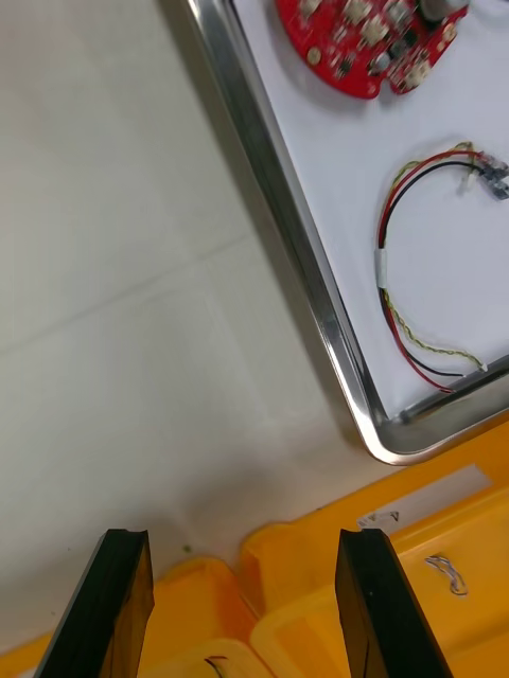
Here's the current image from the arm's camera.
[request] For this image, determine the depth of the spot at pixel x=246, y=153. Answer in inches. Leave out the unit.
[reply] 7.4
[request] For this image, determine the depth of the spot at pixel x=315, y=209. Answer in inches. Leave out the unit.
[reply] 8.7
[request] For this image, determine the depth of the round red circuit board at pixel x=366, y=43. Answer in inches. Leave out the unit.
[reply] 6.9
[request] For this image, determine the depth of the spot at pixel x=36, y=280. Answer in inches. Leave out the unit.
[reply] 8.1
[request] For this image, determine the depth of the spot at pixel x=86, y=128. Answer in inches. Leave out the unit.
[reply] 7.2
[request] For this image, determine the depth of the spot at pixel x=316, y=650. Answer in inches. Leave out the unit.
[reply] 14.3
